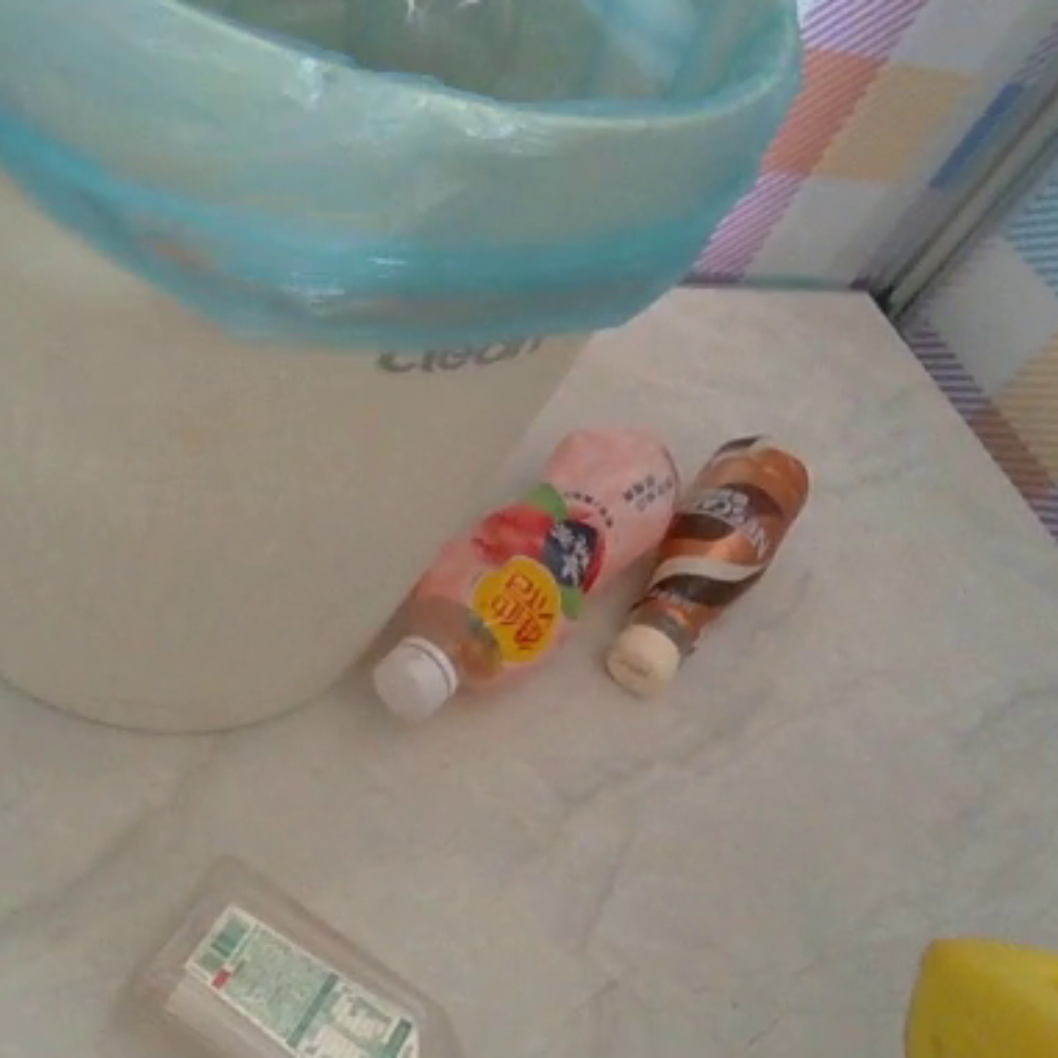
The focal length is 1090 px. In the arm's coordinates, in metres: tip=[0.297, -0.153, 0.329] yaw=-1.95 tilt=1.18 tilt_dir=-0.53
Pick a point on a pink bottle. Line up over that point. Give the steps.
Pink bottle: pixel (504, 590)
Spot straight below the gripper: below the image
Error right in the image ≈ 0.117 m
Error up in the image ≈ 0.262 m
Image right, in the arm's axes = (cos(yaw), sin(yaw)) = (cos(-1.95), sin(-1.95)) = (-0.370, -0.929)
Image up, in the arm's axes = (-sin(yaw), cos(yaw)) = (0.929, -0.370)
Move = error right × image right + error up × image up = 0.117 × (-0.370, -0.929) + 0.262 × (0.929, -0.370) = (0.200, -0.206) m
Goal = tip + move = (0.297, -0.153) + (0.200, -0.206) = (0.497, -0.359) m
Length of the move = √(0.200² + (-0.206)²) = 0.287 m
Lined up to begin with (within 0.02 m)? 0.287 ≥ 0.02, so no
